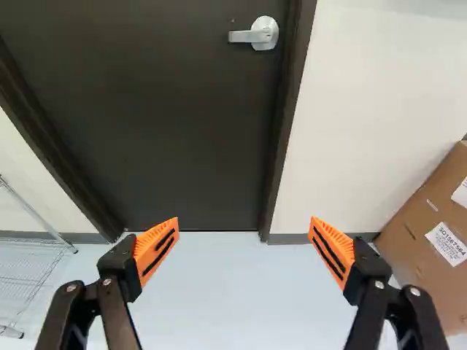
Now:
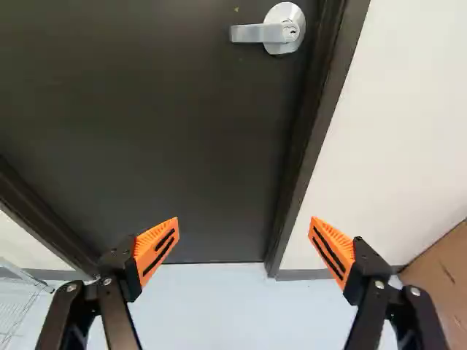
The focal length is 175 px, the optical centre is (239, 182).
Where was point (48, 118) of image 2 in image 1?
[93, 97]
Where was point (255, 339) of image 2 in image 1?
[249, 287]
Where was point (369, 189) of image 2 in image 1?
[336, 156]
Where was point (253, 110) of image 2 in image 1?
[245, 91]
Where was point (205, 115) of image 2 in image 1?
[210, 95]
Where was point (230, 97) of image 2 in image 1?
[228, 81]
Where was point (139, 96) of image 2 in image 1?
[163, 81]
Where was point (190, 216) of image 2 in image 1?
[196, 184]
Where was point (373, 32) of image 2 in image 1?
[322, 34]
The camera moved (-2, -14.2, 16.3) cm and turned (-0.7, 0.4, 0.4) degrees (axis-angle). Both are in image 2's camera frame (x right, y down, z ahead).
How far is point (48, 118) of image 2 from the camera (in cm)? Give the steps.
Same point in image 1: (93, 97)
Lens distortion: too large to triangulate
Depth by eye ≈ 46.4 cm
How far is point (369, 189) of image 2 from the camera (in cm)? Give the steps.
Same point in image 1: (336, 156)
Lens distortion: small
With the camera's turn undone = (336, 156) rotated by (0.7, -0.4, -0.4) degrees = (334, 153)
Disparity in y = 153 - 189 = -36 px
Pixels from centre = 153 - 182 = -29 px
Depth = (focal length * move down - pixels from centre * move ahead) / disparity = (175 * (-14.2) - (-29) * 16.3) / (-36) = (-2485 - (-472.7)) / (-36) = -2012.3 / (-36) = 55.9 cm
